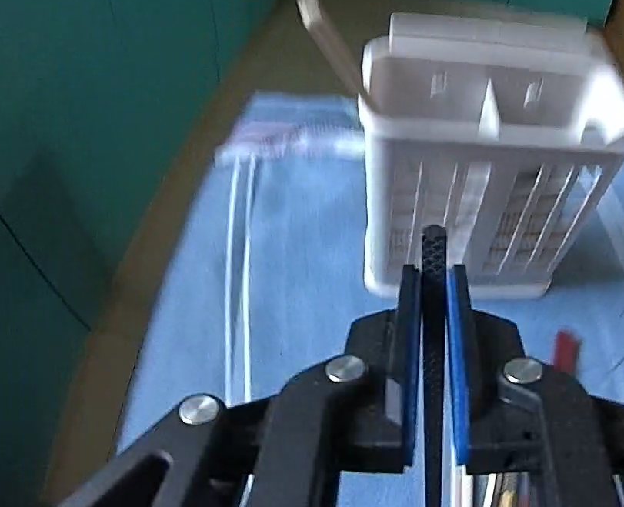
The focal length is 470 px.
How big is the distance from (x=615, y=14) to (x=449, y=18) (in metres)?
0.70

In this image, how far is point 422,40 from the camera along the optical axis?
0.804 ft

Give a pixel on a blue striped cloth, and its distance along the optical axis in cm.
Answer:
(293, 287), 34.8 cm

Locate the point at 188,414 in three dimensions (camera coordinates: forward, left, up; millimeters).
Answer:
(75, 22, -27)

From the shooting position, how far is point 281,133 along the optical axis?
0.44 m

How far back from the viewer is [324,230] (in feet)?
1.23

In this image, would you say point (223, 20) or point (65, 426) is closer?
point (65, 426)

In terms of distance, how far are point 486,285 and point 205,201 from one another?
0.24 m

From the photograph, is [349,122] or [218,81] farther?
[218,81]

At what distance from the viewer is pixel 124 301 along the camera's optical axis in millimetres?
890

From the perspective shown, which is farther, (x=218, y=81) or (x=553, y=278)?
(x=218, y=81)

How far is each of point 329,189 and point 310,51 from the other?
1135mm

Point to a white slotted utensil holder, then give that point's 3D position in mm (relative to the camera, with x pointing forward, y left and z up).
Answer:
[492, 164], at (222, -90, 44)

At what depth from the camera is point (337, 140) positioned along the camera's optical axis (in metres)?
0.43

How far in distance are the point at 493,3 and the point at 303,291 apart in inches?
66.88

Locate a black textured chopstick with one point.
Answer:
(434, 362)

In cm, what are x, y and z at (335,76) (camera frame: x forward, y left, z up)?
(130.6, -5.8, 50.8)

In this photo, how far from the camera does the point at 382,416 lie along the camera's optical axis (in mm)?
77

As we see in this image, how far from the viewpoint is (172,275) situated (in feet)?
1.18

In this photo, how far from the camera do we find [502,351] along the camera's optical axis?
87 millimetres
